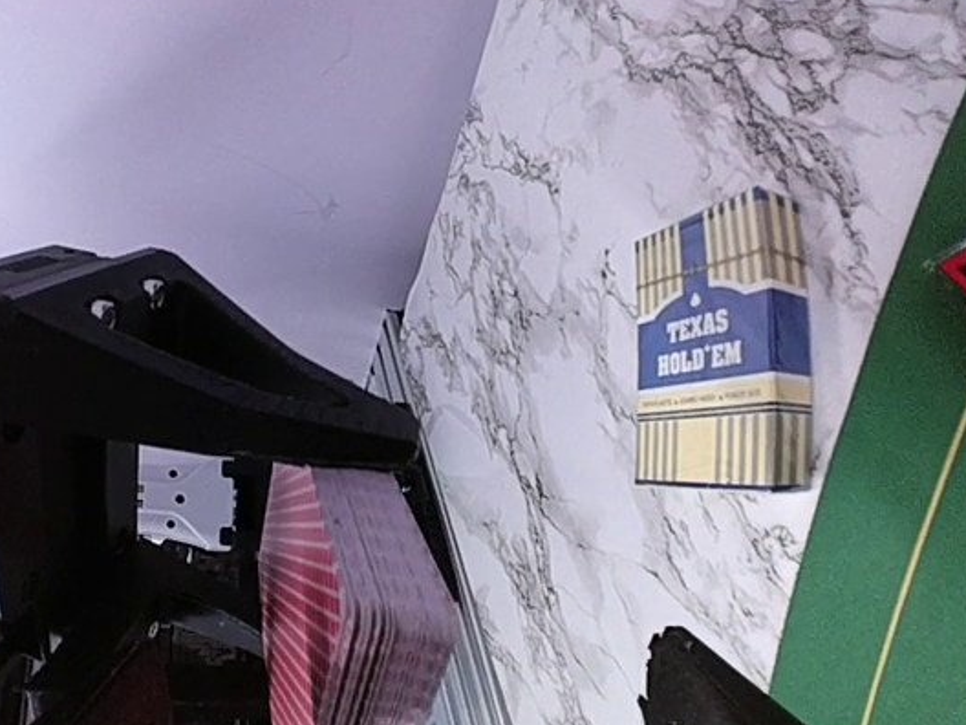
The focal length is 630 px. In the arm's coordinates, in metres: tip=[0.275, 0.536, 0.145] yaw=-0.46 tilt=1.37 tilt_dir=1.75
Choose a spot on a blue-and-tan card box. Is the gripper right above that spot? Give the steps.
Blue-and-tan card box: pixel (725, 392)
Where the gripper would land: (411, 675)
Error right in the picture ≈ -0.020 m (measured in the arm's xy plane; from this camera angle, the point appears right of the landing spot)
Error up in the picture ≈ 0.070 m
Picture right, in the arm's axes = (cos(yaw), sin(yaw)) = (cos(-0.46), sin(-0.46)) = (0.896, -0.444)
Picture up, in the arm's axes = (-sin(yaw), cos(yaw)) = (0.444, 0.896)
Move = error right × picture right + error up × picture up = -0.020 × (0.896, -0.444) + 0.070 × (0.444, 0.896) = (0.013, 0.072) m
Goal = tip + move = (0.275, 0.536) + (0.013, 0.072) = (0.288, 0.608) m
Length of the move = √(0.013² + 0.072²) = 0.073 m
Lined up (within 0.02 m)? 0.073 ≥ 0.02, so no
